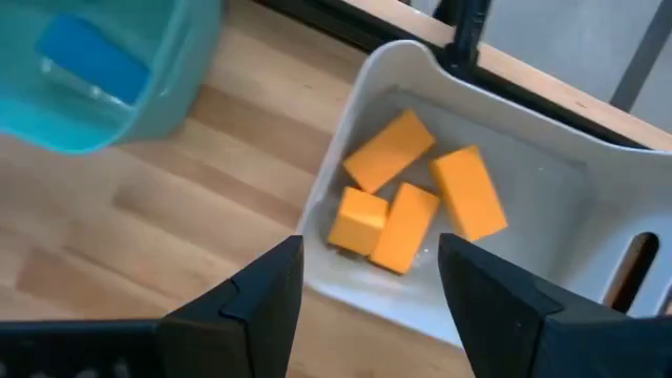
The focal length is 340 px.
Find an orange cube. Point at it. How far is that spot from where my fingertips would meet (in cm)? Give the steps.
Where the fingertips would meet: pixel (375, 248), depth ≈ 10.9 cm
Orange cube: pixel (358, 226), depth ≈ 22.2 cm
Forward = object depth - fingertip depth = 22.2 - 10.9 = 11.3 cm
Right of the fingertips ≈ 0.0 cm
Down from the fingertips ≈ 0.5 cm
Total distance = sqrt(forward^2 + right^2 + down^2) = sqrt(11.3^2 + 0.0^2 + 0.5^2) = 11.3 cm
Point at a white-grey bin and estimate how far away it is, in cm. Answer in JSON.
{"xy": [584, 188], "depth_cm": 25.5}
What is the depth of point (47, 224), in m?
0.263
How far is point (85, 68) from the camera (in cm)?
22.9
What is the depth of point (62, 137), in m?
0.193
